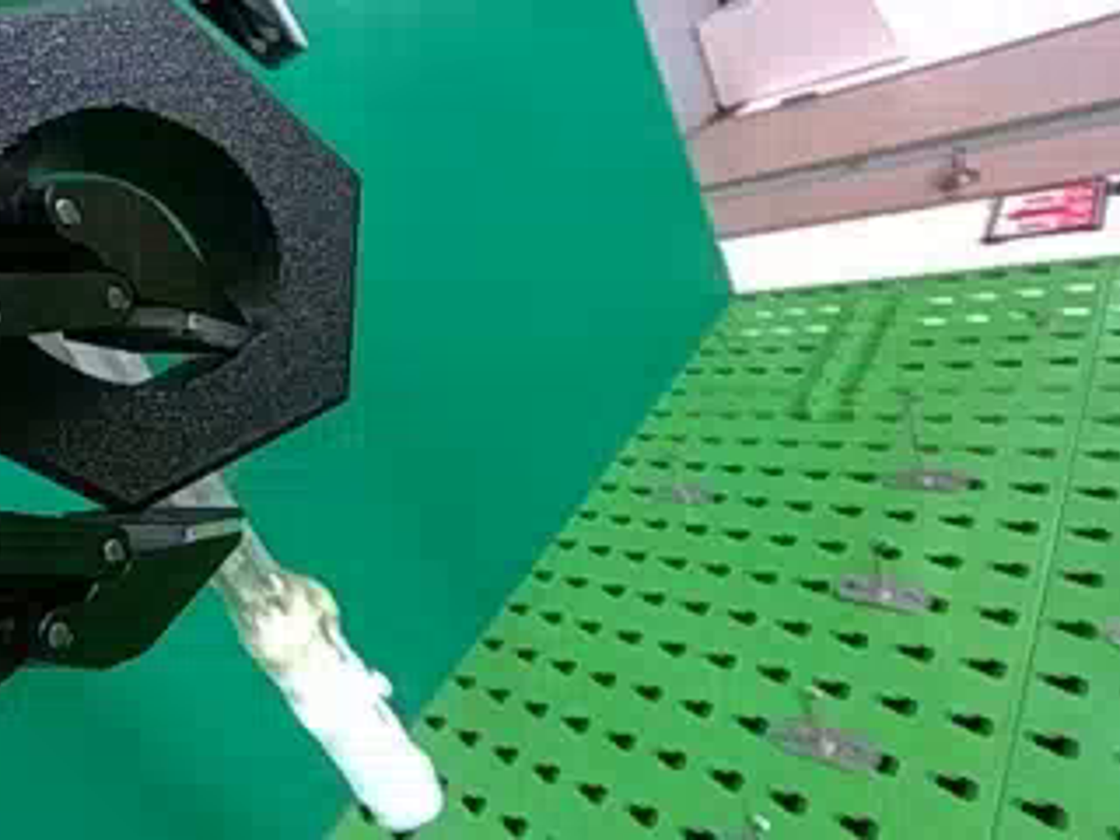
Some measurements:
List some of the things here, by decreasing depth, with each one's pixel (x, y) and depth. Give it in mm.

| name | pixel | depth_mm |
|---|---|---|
| red and white sign | [1076, 208] | 1226 |
| metal pegboard hook | [680, 488] | 879 |
| metal pegboard hook | [922, 477] | 733 |
| metal pegboard hook | [876, 589] | 651 |
| metal pegboard hook | [803, 736] | 573 |
| white plastic tube | [285, 621] | 323 |

